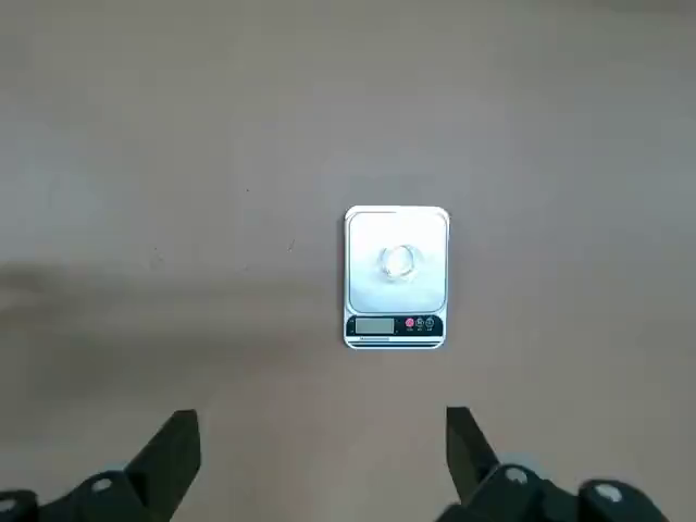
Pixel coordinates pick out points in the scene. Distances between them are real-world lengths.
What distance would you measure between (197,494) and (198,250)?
361 mm

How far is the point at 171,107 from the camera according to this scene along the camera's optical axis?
58.1cm

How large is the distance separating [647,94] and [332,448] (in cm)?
69.9

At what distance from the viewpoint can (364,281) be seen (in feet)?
1.91

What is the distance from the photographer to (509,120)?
605mm

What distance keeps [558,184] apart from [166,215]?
1.860ft

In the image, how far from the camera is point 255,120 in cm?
58.8

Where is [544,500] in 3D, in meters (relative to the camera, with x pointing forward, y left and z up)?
(0.087, -0.041, -0.050)

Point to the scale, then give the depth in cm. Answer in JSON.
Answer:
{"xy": [394, 325], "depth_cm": 59.8}

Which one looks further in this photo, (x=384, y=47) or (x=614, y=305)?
(x=614, y=305)

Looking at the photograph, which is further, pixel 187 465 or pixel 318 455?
pixel 318 455

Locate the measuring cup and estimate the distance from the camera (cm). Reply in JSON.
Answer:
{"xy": [399, 261], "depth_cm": 57.9}

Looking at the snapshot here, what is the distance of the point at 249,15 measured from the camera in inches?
22.73

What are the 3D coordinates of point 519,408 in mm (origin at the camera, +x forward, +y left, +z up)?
(635, -258, -221)

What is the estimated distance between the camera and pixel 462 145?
60.4cm

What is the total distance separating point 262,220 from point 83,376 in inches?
13.52

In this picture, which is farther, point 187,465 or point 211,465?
point 211,465

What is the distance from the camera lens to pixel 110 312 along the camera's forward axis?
0.60 metres

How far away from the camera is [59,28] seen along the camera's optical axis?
56.7 centimetres
